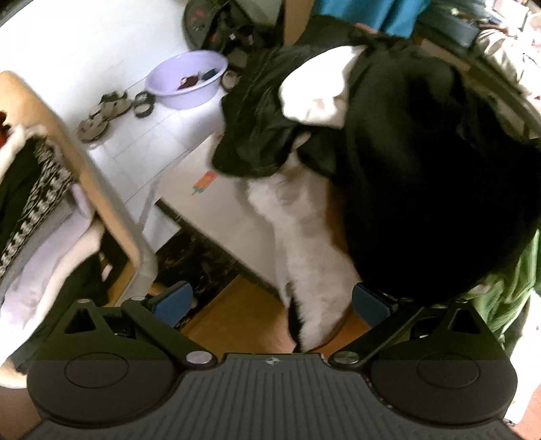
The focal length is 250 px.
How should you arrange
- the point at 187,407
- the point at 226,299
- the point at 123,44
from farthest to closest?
the point at 123,44, the point at 226,299, the point at 187,407

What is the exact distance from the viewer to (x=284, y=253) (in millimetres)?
304

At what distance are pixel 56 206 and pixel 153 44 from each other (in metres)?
1.521

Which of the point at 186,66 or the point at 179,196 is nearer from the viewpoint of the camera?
the point at 179,196

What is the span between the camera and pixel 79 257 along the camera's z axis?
0.331m

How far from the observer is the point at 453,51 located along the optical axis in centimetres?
35.7

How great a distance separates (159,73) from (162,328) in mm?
1525

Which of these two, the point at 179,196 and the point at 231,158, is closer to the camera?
the point at 231,158

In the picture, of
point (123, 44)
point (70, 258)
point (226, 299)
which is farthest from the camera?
point (123, 44)

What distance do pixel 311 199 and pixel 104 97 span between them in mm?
1603

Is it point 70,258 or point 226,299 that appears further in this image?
point 226,299

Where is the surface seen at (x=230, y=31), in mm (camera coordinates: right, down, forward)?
(-168, -786, 803)

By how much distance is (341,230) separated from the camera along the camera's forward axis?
300 millimetres

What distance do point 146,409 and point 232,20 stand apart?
1.380 m

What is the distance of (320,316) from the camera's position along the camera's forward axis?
26.4 centimetres

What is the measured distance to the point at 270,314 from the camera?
756mm

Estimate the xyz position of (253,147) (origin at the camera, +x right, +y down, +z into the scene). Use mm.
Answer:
(-23, -97, 311)

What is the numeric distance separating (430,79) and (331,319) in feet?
0.942

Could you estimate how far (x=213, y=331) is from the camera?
2.442ft

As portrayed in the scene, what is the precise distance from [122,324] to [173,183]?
367 millimetres

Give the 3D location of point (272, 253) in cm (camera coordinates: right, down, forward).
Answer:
(0.0, 4.2, 36.2)

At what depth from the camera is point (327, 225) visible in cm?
30.5

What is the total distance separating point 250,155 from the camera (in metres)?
0.319
